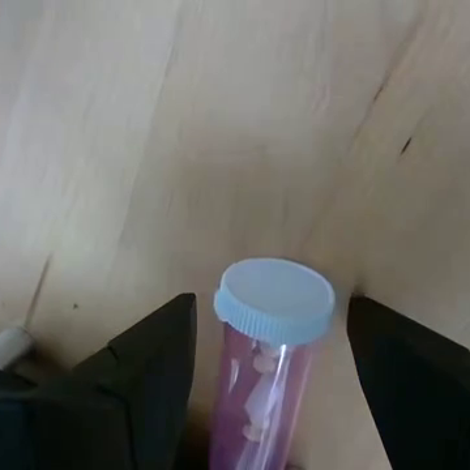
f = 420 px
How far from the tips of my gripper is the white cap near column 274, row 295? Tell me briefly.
The distance from the fingertips to the white cap near column 274, row 295 is 0.010 meters.

